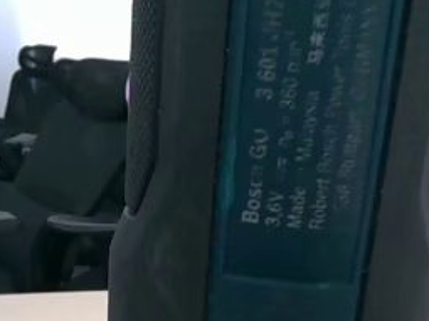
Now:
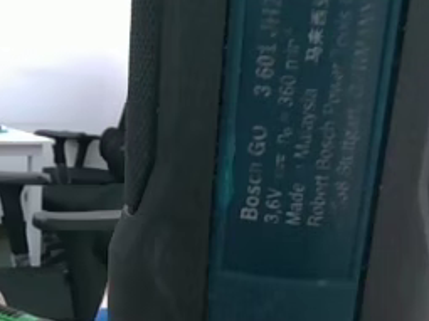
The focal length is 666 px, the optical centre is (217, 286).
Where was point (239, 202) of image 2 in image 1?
moved
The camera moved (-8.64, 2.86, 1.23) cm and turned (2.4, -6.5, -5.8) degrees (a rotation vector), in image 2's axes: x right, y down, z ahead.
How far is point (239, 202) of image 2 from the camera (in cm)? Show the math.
Match in image 1: it moved, so can't triangulate
Depth by eye: about 6.2 cm
